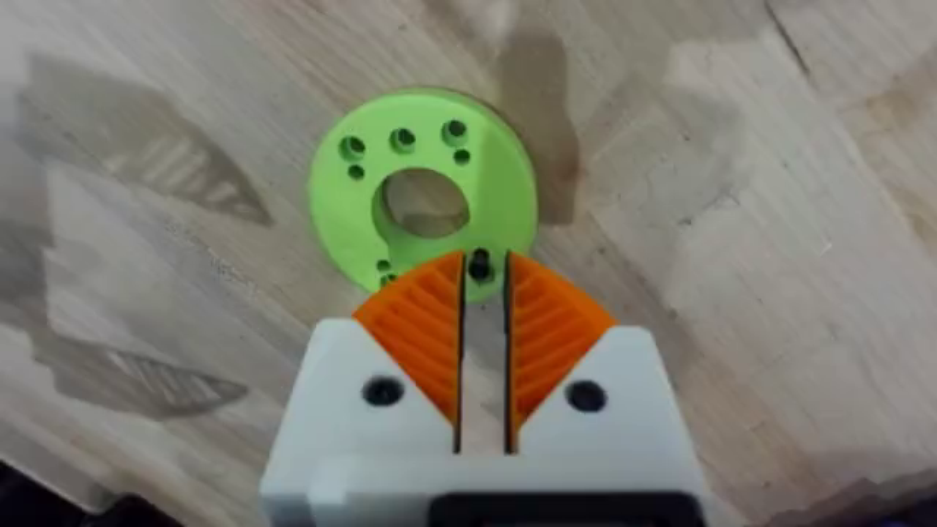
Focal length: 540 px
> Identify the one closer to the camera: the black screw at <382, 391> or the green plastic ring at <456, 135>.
black screw
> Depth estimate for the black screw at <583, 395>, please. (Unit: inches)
4.4
